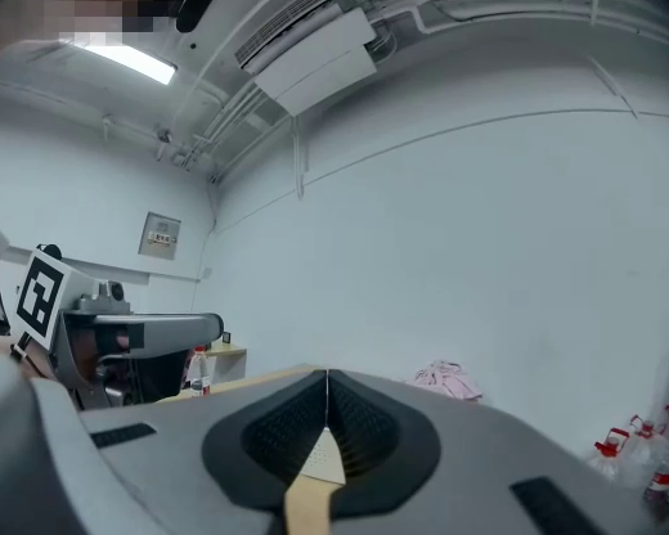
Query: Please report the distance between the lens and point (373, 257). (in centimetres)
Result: Its depth is about 114.8 cm.
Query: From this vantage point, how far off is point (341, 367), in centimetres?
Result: About 113.0 cm.
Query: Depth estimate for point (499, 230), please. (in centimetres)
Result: Roughly 79.2 cm.
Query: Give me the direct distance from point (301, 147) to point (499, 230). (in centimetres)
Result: Around 178.2 cm, point to point.
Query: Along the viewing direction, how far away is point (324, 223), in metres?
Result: Estimated at 1.402 m.
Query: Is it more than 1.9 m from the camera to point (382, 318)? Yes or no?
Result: no
